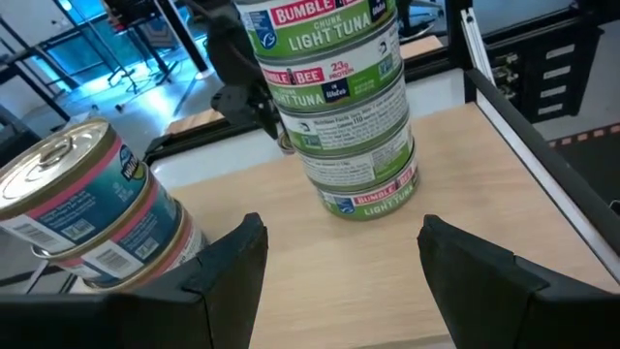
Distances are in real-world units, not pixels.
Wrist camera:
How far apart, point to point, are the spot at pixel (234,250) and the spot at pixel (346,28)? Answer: 4.6 inches
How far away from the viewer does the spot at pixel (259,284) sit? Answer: 3.6 inches
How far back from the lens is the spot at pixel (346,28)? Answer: 5.8 inches
